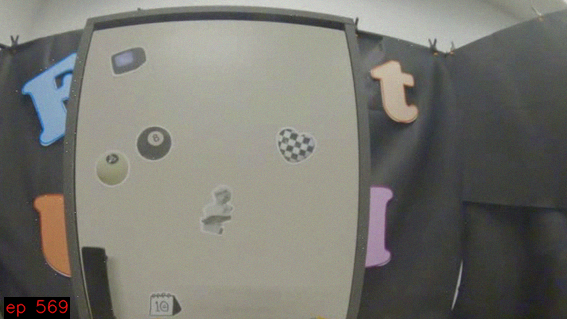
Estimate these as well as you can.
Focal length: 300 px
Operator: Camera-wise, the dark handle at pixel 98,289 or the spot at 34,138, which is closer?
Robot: The dark handle at pixel 98,289, by the look of it.
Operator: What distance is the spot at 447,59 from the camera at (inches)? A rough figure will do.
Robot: The spot at 447,59 sits about 42 inches away.
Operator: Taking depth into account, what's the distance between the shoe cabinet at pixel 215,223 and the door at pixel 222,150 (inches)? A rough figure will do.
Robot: Best guess: 4 inches.
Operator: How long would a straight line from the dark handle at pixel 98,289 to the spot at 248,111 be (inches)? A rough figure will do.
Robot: My estimate is 12 inches.
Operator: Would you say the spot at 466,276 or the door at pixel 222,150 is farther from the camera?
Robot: I think the spot at 466,276.
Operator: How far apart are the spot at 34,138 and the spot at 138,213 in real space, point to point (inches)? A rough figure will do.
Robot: I get 33 inches.
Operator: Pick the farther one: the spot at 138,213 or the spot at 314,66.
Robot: The farther one is the spot at 314,66.
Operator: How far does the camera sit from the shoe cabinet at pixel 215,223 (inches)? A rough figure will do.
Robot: It's 13 inches away.
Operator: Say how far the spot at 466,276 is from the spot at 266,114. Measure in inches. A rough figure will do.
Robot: ~42 inches
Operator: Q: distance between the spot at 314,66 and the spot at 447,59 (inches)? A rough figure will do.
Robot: Close to 39 inches.
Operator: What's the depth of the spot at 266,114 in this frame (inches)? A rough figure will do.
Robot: It's 14 inches away.
